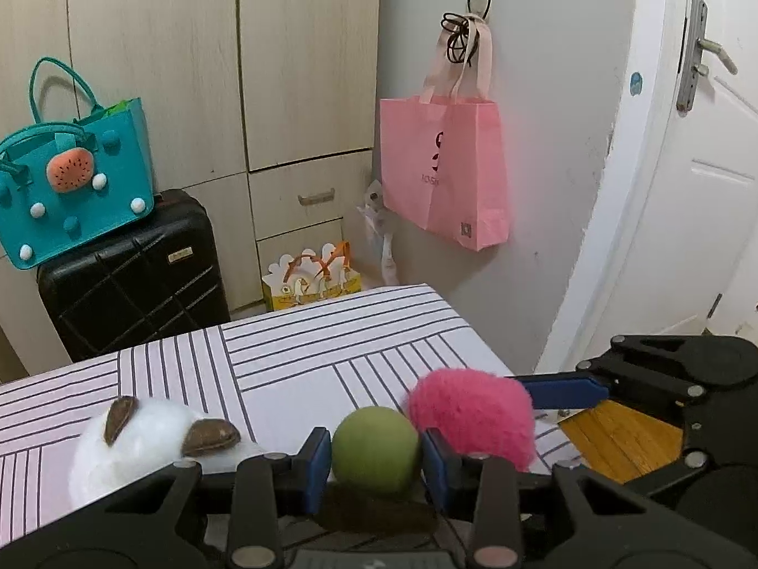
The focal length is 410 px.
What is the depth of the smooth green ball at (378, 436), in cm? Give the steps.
Physical size ≈ 3.0 cm
Edge pixels: (366, 490), (385, 407)
Size in the image = √((385 - 366)² + (490 - 407)²) = 85 px
Distance = focal length · physical size / size in the image = 410 · 3.0 / 85 = 14.5 cm
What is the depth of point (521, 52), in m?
0.503
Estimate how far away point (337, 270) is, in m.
1.010
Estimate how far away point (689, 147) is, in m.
0.500
